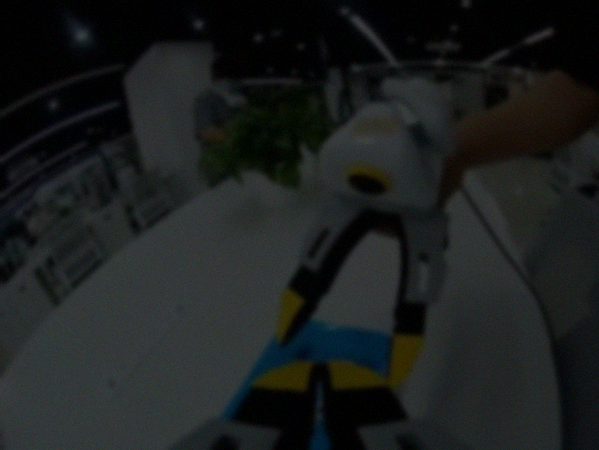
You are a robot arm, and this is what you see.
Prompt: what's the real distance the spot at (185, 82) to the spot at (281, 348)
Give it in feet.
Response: 11.5 ft

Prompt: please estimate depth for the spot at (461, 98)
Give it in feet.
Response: 14.5 ft

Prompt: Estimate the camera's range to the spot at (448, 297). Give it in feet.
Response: 1.0 ft

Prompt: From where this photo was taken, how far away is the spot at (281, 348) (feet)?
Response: 0.8 ft

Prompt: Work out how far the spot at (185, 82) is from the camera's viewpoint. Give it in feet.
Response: 8.8 ft

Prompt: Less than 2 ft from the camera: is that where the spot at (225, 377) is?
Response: Yep

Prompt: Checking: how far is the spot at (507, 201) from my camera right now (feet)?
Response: 6.6 ft

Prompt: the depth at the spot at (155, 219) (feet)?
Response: 7.8 ft

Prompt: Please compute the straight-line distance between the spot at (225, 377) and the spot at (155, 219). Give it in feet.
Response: 8.5 ft

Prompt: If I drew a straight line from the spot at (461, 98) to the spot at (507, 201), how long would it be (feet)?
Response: 13.0 ft

